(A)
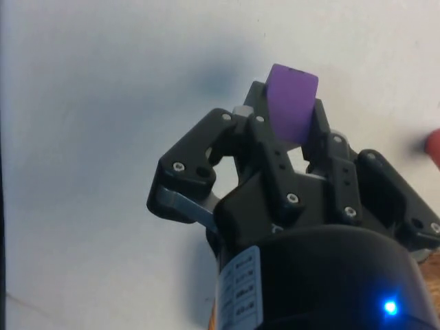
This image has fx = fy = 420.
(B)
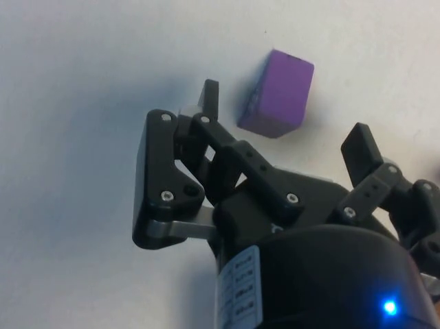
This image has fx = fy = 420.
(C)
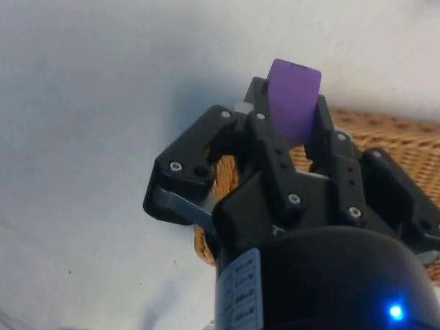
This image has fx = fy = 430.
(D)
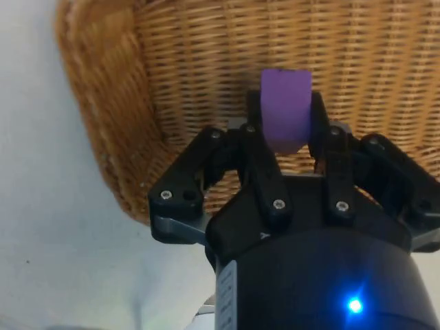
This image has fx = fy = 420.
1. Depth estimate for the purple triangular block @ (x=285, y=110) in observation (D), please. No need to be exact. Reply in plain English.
The camera is 0.21 meters from the purple triangular block @ (x=285, y=110) in observation (D).
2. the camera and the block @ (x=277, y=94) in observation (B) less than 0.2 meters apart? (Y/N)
N
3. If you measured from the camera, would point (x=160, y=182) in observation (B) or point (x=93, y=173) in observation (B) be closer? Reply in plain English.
It looks like point (x=160, y=182) in observation (B) is nearer.
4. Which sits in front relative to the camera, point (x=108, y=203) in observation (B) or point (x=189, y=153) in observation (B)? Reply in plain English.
Point (x=189, y=153) in observation (B) is closer to the camera.
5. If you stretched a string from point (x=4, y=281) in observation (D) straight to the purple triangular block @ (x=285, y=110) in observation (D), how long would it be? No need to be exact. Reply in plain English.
Straight line: 0.42 meters.
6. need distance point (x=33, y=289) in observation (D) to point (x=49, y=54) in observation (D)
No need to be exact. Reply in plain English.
About 0.31 meters apart.
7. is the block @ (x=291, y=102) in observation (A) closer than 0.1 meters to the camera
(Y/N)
N
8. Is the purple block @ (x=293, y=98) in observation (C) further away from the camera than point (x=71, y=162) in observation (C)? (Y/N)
N
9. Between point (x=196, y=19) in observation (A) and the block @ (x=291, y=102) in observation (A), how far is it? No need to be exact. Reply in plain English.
Somewhere around 0.12 meters.
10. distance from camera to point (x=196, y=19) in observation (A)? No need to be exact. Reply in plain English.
I'd estimate 0.29 meters.
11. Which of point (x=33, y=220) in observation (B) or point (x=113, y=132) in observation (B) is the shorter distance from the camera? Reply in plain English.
I'd say point (x=113, y=132) in observation (B).
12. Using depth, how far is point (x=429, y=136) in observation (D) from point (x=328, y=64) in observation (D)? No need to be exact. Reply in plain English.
It's about 0.11 meters.
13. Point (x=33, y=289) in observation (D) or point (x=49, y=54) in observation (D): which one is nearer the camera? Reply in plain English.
It's point (x=49, y=54) in observation (D).
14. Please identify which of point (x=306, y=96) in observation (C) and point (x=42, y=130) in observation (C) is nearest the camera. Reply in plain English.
Going with point (x=306, y=96) in observation (C).
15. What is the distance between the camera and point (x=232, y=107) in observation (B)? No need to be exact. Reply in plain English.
About 0.28 meters.
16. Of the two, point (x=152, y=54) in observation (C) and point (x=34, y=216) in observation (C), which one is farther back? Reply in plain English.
Point (x=34, y=216) in observation (C) is the farther one.
